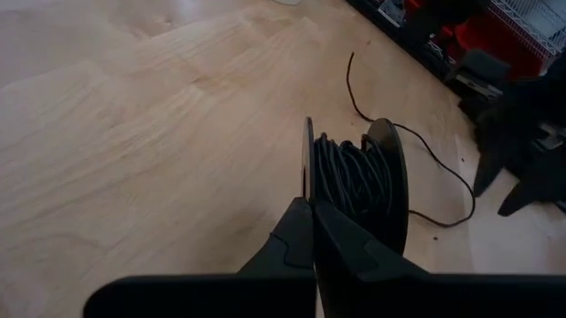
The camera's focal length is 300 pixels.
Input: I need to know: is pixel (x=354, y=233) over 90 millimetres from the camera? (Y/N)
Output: N
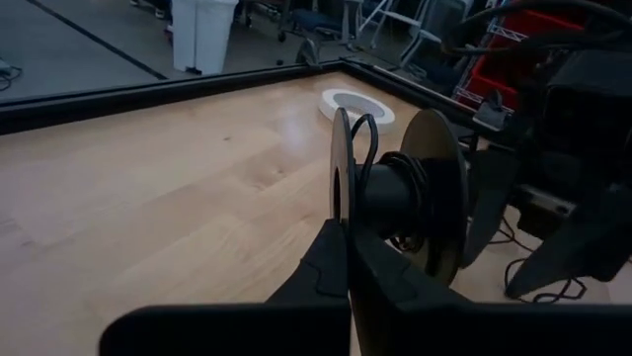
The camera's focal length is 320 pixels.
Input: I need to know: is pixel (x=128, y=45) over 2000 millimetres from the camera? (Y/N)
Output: Y
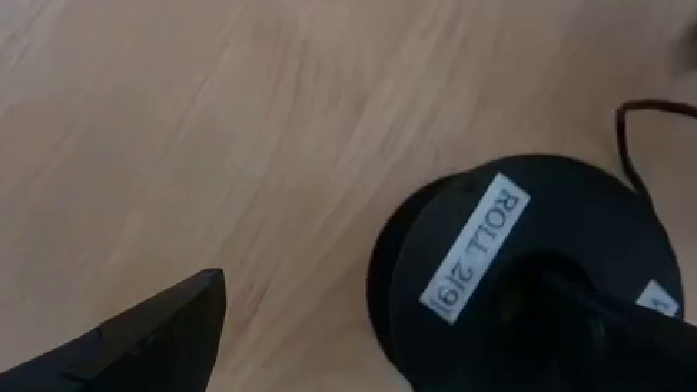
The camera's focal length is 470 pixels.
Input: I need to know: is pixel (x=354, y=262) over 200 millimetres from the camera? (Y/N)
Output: N
